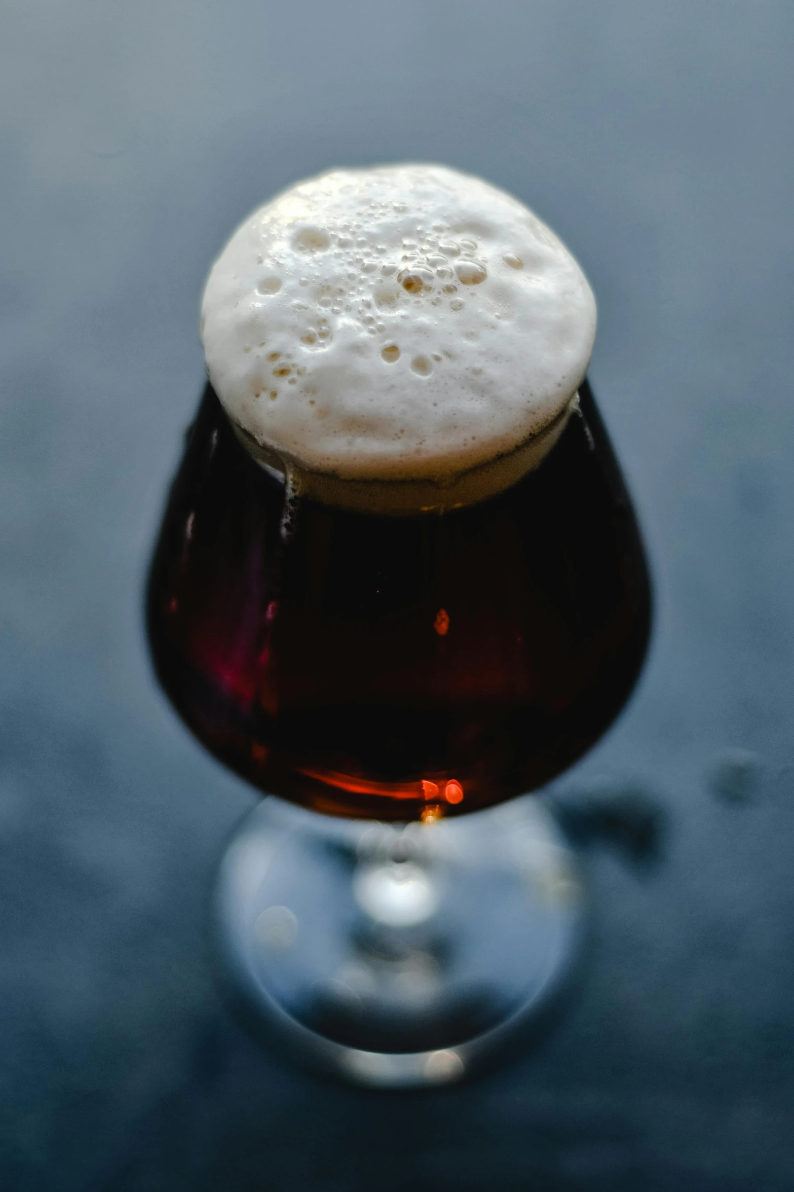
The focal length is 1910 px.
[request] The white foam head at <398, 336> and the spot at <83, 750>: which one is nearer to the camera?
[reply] the white foam head at <398, 336>
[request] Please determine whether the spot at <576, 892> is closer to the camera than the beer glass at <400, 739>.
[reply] no
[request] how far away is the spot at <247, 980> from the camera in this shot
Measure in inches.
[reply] 18.0 inches
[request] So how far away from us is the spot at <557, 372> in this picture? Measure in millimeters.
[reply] 309 millimeters
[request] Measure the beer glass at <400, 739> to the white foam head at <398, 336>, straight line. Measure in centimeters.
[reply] 6.8 centimeters
